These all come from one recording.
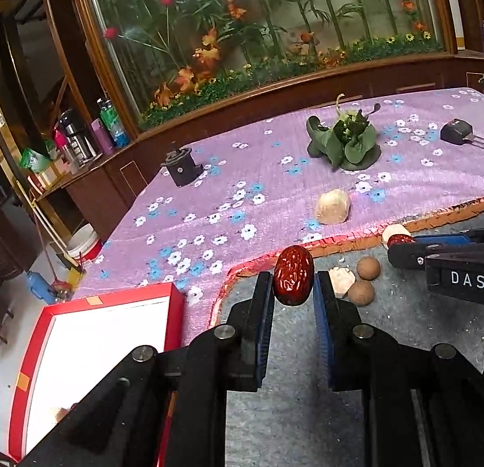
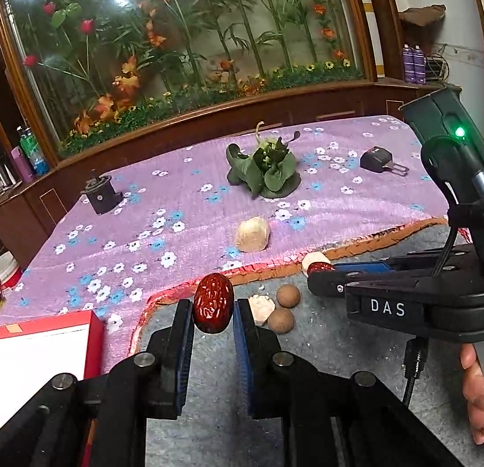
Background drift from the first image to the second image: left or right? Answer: Left
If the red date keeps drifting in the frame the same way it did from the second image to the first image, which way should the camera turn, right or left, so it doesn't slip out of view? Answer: Right
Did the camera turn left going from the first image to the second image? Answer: No
